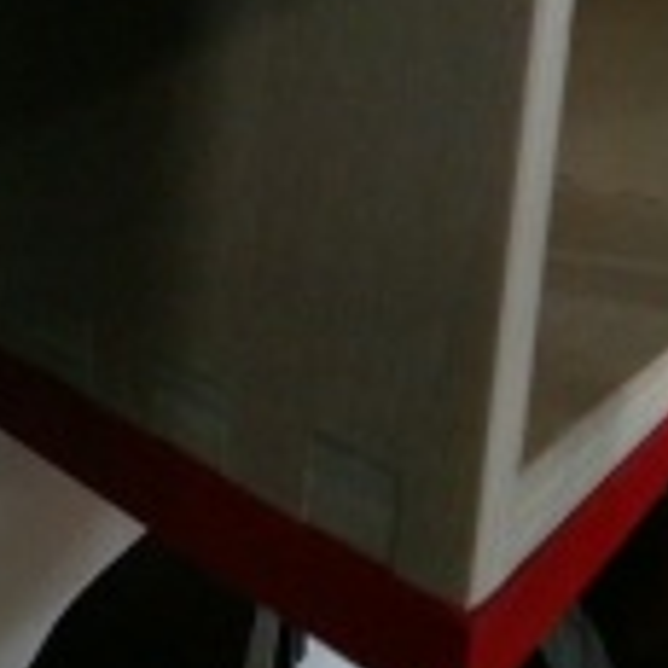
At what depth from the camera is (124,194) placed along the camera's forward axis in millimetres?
69

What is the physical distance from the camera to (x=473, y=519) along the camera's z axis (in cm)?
5.7

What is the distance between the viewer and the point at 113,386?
0.073m

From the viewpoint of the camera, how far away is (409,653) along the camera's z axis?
0.061 meters

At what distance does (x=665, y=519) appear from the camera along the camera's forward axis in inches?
3.70

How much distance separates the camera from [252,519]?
0.067 meters

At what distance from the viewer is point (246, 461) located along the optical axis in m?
0.066

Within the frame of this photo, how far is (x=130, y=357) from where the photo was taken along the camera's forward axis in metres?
0.071

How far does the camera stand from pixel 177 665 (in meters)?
0.080

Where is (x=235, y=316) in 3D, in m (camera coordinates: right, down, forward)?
(-0.007, -0.001, 0.065)
